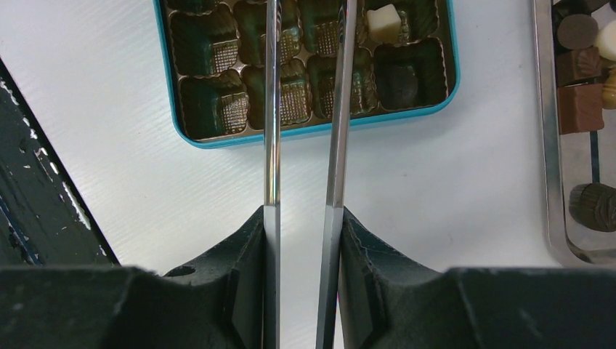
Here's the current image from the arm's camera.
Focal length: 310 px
(1) the point at (302, 169) further from lens than the point at (219, 305)
Yes or no?
Solution: yes
(2) What's the range from the camera to the point at (488, 68)?
Solution: 240 millimeters
(3) Checking: how far is the point at (554, 199) from my camera right now?
Solution: 240 millimeters
